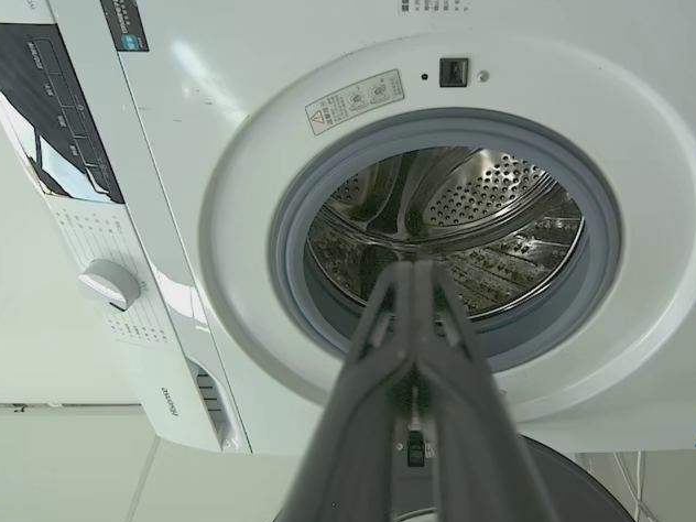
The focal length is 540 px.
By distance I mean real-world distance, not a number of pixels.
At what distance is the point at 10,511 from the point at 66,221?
1.253m

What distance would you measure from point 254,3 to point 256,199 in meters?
0.172

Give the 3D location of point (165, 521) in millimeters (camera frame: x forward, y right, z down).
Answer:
(1309, -419, 602)

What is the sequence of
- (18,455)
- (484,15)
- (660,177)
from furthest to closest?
(18,455) → (660,177) → (484,15)

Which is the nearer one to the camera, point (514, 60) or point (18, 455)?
point (514, 60)

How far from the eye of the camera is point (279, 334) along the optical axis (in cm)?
60.7

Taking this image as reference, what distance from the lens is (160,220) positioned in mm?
502

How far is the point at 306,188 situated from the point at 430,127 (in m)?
0.121

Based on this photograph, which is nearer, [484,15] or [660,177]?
[484,15]

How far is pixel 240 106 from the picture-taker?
420 mm

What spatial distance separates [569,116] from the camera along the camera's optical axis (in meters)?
0.422

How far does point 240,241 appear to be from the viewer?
523 millimetres

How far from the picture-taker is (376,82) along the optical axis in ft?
1.368

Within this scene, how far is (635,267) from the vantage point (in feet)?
1.678

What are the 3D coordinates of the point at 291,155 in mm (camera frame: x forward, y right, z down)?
(464, -48, -88)

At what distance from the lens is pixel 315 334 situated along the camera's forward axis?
0.609m

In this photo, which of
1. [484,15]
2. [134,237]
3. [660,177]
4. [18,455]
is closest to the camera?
[484,15]

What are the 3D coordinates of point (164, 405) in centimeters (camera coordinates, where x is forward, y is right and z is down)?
(68.5, -22.0, 17.5)

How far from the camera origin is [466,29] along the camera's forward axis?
0.367m

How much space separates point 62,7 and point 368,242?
0.639 metres

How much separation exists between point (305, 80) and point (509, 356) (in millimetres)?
387

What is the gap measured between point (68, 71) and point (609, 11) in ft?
1.282

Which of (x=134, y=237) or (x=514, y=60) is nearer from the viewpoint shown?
(x=514, y=60)
